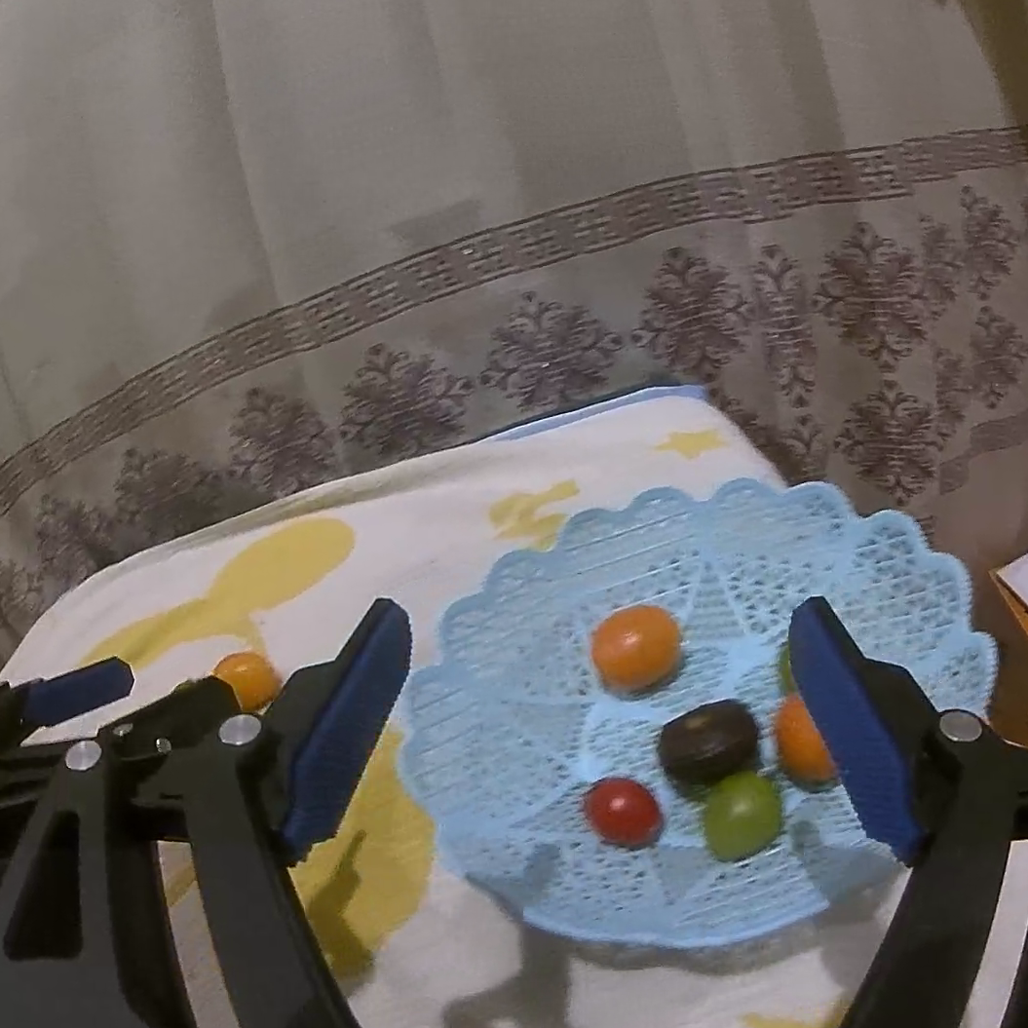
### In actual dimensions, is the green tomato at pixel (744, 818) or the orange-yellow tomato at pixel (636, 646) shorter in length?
the green tomato

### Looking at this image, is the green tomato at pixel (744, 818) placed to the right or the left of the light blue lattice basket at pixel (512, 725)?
right

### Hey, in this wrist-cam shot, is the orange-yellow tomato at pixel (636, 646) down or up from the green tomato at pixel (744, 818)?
up

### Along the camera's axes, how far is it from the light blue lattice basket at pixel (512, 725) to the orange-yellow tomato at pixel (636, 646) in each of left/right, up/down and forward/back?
53 millimetres right; 32 millimetres up; 14 millimetres forward

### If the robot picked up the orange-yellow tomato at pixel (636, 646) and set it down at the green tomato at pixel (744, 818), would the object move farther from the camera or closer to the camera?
closer

